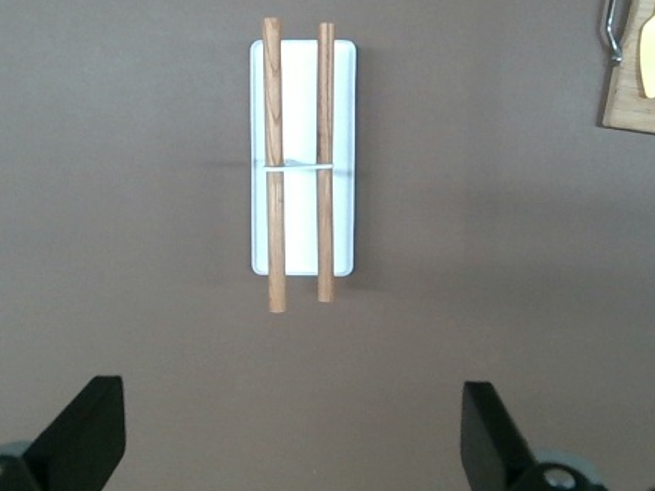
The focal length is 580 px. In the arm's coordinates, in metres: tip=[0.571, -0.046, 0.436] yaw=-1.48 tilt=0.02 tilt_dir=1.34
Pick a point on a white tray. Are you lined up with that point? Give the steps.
White tray: pixel (300, 53)
Going straight down, the gripper lands at: (327, 236)
Offset right in the image ≈ -0.024 m
Offset up in the image ≈ 0.170 m
Image right, in the arm's axes = (cos(yaw), sin(yaw)) = (cos(-1.48), sin(-1.48)) = (0.091, -0.996)
Image up, in the arm's axes = (-sin(yaw), cos(yaw)) = (0.996, 0.091)
Move = offset right · image right + offset up · image up = -0.024 · (0.091, -0.996) + 0.170 · (0.996, 0.091) = (0.167, 0.039) m
Goal = tip + move = (0.571, -0.046) + (0.167, 0.039) = (0.738, -0.007) m
Distance to move = √(0.167² + 0.039²) = 0.171 m
Lined up (within 0.02 m)? 0.171 ≥ 0.02, so no
